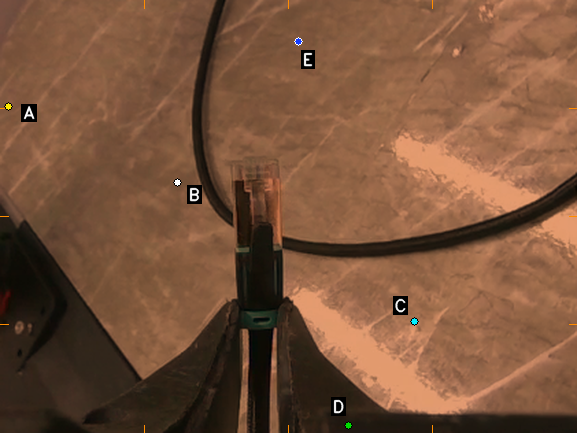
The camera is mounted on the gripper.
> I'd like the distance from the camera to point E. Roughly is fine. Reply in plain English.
The photo places point E at a depth of 34 centimeters.
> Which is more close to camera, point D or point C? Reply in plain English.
Looking at point D and point C, what sits nearer the lens is point D.
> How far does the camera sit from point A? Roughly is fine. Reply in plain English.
From the look of it, point A is 55 centimeters from the camera.
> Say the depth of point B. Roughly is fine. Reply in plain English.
Relative to the camera, point B sits at a depth of 37 centimeters.
